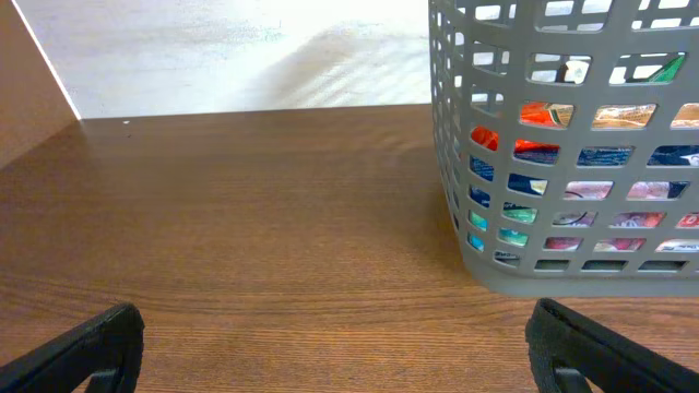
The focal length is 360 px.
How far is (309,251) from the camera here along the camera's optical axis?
13.33 inches

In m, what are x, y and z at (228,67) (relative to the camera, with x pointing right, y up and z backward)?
(-0.202, 0.216, -0.586)

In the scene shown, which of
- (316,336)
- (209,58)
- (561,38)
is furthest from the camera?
(209,58)

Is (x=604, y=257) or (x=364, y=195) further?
(x=364, y=195)

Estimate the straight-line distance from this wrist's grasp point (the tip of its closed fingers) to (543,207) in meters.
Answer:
0.16

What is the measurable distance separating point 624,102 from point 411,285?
0.20 meters

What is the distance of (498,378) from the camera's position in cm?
23.3

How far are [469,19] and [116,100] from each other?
0.67 m

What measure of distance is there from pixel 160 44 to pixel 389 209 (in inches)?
18.75

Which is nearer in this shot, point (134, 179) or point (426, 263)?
point (426, 263)

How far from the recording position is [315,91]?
603 mm

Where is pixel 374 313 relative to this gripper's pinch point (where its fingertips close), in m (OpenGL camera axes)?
(0.019, -0.058, -0.183)

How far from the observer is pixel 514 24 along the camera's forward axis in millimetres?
153

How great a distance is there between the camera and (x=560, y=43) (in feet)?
0.48

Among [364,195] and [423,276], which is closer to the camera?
[423,276]

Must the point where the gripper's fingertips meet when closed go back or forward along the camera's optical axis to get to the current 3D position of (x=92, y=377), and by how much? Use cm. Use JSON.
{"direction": "back", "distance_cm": 2.7}

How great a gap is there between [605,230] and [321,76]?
0.48m

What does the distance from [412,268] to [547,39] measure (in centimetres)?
21.1

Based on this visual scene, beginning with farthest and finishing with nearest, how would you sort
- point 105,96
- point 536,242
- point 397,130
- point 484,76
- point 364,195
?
point 105,96 → point 397,130 → point 364,195 → point 536,242 → point 484,76

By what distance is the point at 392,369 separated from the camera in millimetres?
243

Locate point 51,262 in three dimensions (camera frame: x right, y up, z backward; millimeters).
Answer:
(-299, -65, -351)

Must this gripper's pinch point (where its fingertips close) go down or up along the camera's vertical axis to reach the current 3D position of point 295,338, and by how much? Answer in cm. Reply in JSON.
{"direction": "down", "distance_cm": 7.3}

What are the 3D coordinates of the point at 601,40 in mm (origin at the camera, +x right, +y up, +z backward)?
(102, 64, -143)

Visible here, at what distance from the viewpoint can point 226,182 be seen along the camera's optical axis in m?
0.45

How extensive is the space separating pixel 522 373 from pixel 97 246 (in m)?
0.41

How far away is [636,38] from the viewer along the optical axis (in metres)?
0.14

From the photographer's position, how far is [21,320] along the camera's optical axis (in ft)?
0.97
